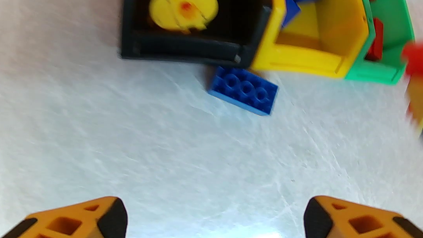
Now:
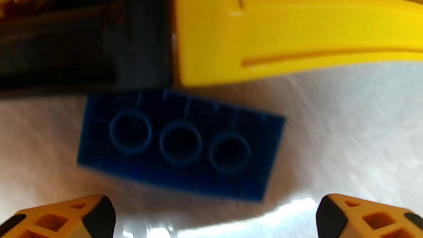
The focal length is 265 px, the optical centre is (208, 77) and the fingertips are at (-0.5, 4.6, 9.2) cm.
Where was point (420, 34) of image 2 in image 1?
[333, 64]
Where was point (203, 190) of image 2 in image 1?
[251, 106]
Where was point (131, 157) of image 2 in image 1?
[231, 90]
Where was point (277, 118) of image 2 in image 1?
[276, 86]
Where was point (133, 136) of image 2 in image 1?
[231, 83]
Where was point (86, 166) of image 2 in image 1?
[214, 91]
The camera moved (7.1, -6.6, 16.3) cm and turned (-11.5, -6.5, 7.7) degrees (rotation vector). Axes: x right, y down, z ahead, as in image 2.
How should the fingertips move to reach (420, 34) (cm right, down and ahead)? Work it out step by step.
Same point in image 1: (333, 64)
Lens distortion: too large to triangulate
Depth by eye ≈ 7.4 cm
Right of the camera ≈ 8.2 cm
Down from the camera ≈ -1.7 cm
From the fingertips = (right, down, depth) - fingertips = (8.2, -1.7, 7.4) - (-0.5, 4.6, 9.2) = (8.7, -6.3, -1.8) cm
If I closed now, would that point be between the fingertips? no
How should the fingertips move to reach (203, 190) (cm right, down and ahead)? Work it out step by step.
Same point in image 1: (251, 106)
Lens distortion: small
Without the rotation = (251, 106) rotated by (11.5, 6.5, -7.7) degrees = (283, 45)
Shift in y = 45 - 190 = -145 px
Pixels from centre = 45 - 77 = -32 px
Depth = (focal length × move down - pixels from centre × move ahead) / shift = (265 × (-6.6) - (-32) × 16.3) / (-145) = (-1749 - (-521.6)) / (-145) = -1227.4 / (-145) = 8.5 cm
Right of the camera ≈ -0.2 cm
Down from the camera ≈ 3.9 cm
From the fingertips = (right, down, depth) - fingertips = (-0.2, 3.9, 8.5) - (-0.5, 4.6, 9.2) = (0.3, -0.7, -0.7) cm
If I closed now, would that point be between the fingertips? yes
